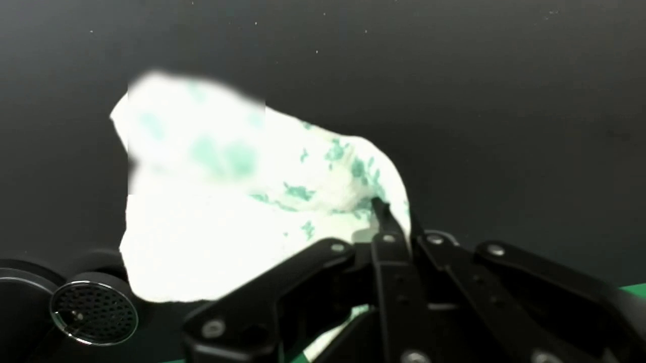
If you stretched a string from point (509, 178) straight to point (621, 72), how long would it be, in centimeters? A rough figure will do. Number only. 14
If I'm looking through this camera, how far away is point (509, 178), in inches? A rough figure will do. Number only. 15
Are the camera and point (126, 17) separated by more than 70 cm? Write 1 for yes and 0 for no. 0
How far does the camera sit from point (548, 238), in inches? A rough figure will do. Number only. 17
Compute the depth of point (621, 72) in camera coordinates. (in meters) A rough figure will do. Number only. 0.35
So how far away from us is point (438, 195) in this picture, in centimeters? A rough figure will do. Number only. 40
